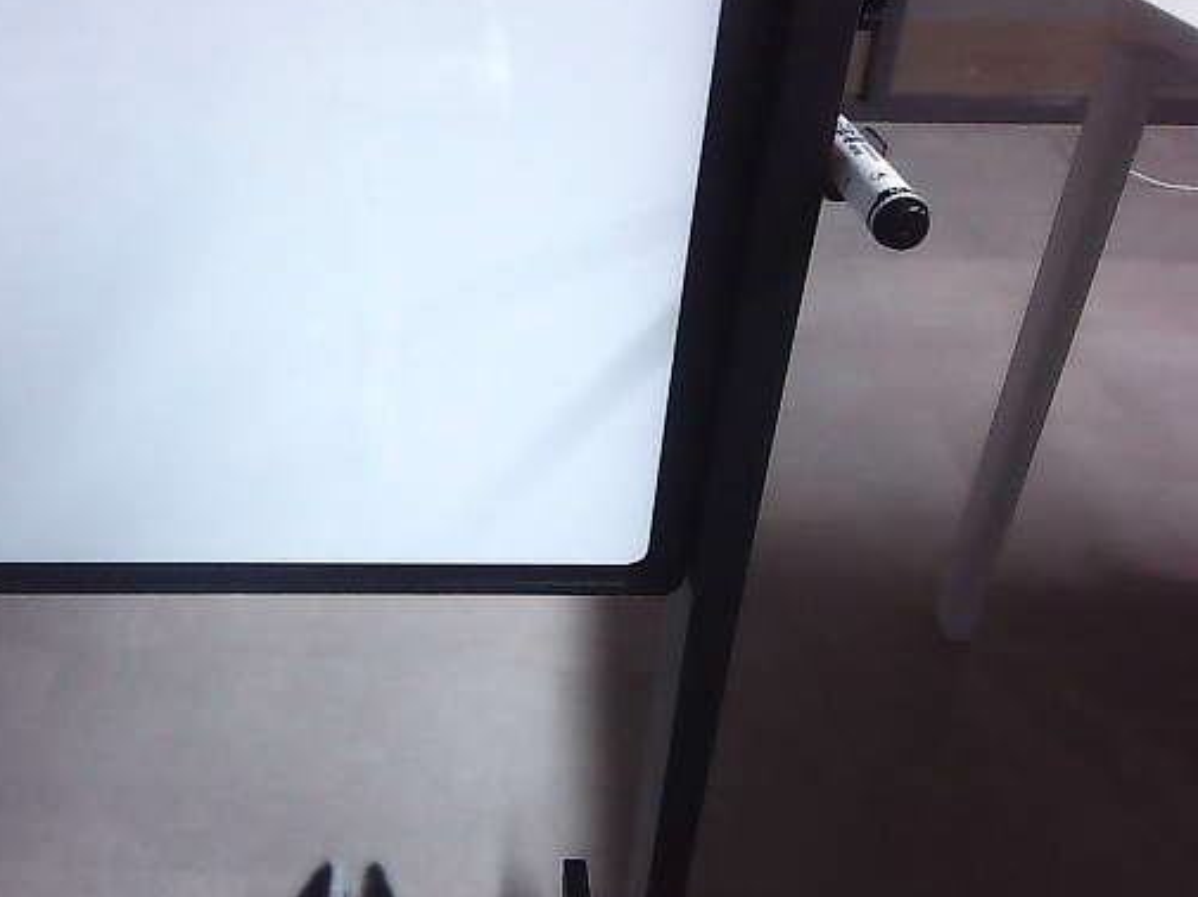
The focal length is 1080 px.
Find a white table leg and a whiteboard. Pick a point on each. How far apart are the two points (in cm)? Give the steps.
White table leg: pixel (1120, 100), depth ≈ 102.8 cm
Whiteboard: pixel (136, 226), depth ≈ 36.6 cm
Gap in the image plane ≈ 78.7 cm
Depth gap = 102.8 − 36.6 = 66.2 cm
Distance = √(gap in the image plane² + depth gap²) = √(78.7² + 66.2²) = 102.8 cm
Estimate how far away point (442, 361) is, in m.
0.40
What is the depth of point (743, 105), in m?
0.34
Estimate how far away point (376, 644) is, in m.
1.42
